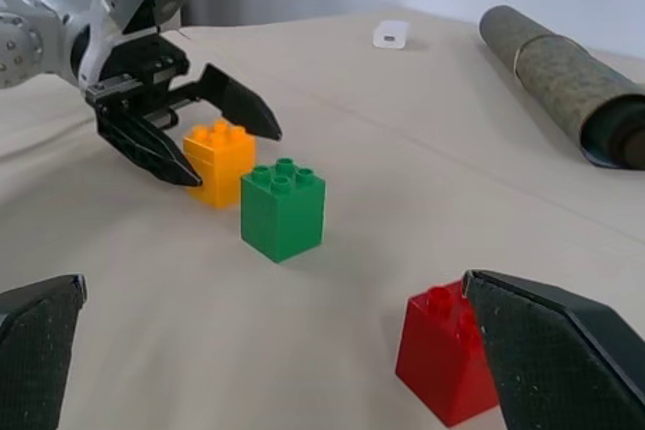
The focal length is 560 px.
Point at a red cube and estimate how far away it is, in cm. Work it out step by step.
Position in the image: (451, 348)
Opposite edges: (419, 295), (461, 422)
Span in pixels = √((461 - 419)² + (422 - 295)²) = 134 px
Real span ≈ 4.8 cm
Depth = focal length × real span / span in pixels = 560 × 4.8 / 134 = 20.1 cm
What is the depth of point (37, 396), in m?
0.080
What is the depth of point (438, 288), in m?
0.200
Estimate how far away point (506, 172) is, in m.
0.375
